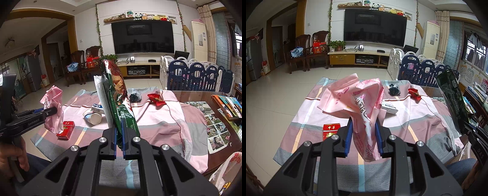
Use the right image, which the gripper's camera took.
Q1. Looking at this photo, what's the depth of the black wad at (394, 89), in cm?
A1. approx. 45.6 centimetres

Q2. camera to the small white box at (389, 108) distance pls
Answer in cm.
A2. approx. 32.9 centimetres

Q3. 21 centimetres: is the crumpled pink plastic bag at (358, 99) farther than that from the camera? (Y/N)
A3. N

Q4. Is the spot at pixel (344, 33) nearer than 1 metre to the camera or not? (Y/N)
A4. N

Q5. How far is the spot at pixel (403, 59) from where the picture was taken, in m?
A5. approx. 1.285 metres

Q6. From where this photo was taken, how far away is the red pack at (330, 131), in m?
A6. approx. 0.258 metres

